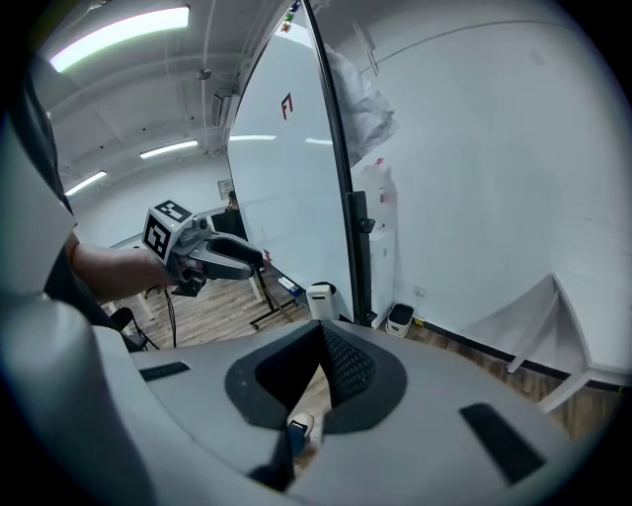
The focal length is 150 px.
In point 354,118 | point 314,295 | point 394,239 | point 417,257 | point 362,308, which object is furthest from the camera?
point 394,239

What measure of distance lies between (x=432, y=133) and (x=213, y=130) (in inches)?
160.27

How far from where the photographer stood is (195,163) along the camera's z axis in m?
3.142

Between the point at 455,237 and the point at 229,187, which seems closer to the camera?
the point at 455,237

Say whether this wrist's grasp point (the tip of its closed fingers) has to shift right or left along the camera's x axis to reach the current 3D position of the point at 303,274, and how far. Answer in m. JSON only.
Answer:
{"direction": "left", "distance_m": 0.048}

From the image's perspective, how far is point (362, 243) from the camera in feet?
0.846

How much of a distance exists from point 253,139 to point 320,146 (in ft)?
1.462

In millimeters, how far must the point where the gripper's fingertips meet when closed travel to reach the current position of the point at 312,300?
265

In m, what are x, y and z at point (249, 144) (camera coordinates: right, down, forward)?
(-0.316, -0.472, 0.555)

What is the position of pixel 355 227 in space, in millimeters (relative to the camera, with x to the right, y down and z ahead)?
(61, -37, 249)

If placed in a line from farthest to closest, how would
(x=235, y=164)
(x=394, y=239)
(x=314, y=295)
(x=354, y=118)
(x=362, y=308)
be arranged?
(x=394, y=239) → (x=235, y=164) → (x=314, y=295) → (x=362, y=308) → (x=354, y=118)

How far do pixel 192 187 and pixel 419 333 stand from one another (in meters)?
5.576

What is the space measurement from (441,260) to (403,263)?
306 millimetres

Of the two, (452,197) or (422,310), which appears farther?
(422,310)

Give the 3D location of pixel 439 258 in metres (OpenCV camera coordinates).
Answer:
(0.838, 0.063, 0.872)

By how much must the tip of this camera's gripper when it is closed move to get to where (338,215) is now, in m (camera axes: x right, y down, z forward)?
(0.044, -0.118, 0.179)

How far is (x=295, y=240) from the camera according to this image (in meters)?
0.470

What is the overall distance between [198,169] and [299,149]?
4.941 meters

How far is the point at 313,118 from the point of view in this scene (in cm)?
23.8

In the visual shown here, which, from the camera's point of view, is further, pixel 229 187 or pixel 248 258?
pixel 229 187

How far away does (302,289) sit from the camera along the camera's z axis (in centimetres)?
56.2

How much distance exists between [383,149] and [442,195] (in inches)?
20.32

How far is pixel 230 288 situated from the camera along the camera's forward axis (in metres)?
2.365

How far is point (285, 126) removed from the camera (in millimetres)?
312

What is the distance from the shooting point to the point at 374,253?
3.311 ft

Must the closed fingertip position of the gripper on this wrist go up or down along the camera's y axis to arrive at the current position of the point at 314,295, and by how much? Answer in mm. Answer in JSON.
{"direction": "down", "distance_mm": 58}

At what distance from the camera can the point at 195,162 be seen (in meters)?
3.139
